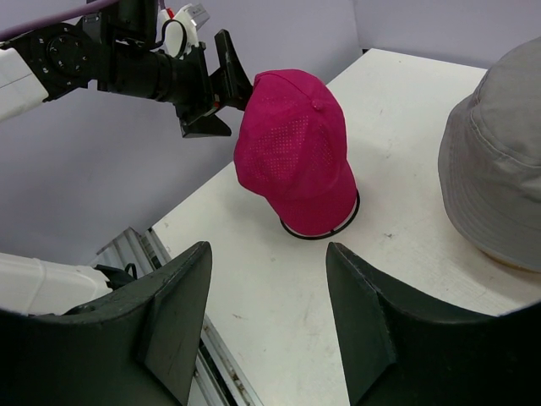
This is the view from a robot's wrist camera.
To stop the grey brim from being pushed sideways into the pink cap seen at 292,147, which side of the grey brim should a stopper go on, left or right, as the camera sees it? Left
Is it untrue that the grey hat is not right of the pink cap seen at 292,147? Yes
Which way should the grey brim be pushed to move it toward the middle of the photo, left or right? Left
